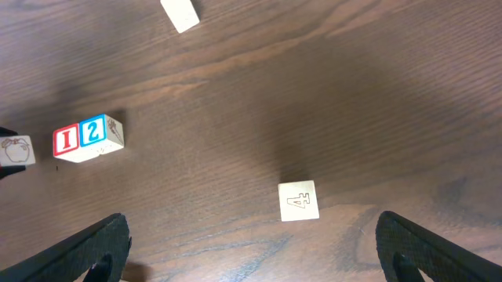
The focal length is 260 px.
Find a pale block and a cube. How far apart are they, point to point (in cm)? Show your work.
Pale block: pixel (102, 136), depth ≈ 25.2 cm
Cube: pixel (68, 151), depth ≈ 25.4 cm
Offset across the image ≈ 3.8 cm
Depth offset = 25.4 - 25.2 = 0.2 cm
Total distance = √(offset across the image² + depth offset²) = √(3.8² + 0.2²) = 3.8 cm
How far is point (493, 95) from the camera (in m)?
0.232
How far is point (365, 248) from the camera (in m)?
0.213
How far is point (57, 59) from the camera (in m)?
0.335
